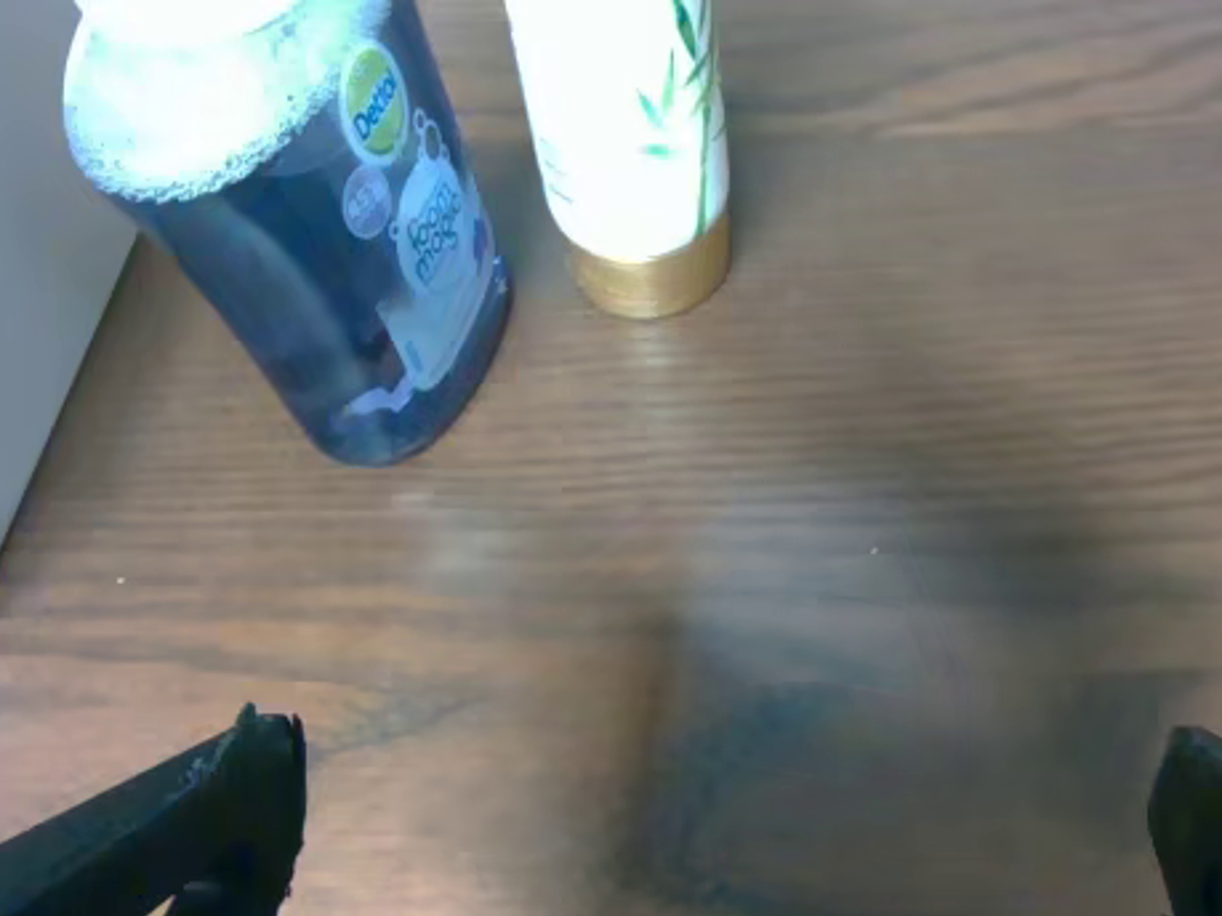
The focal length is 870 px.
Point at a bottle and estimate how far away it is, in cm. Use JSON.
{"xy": [262, 131], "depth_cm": 15.1}
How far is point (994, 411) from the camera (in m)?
0.222
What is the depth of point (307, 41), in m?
0.151
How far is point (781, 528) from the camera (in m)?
0.208
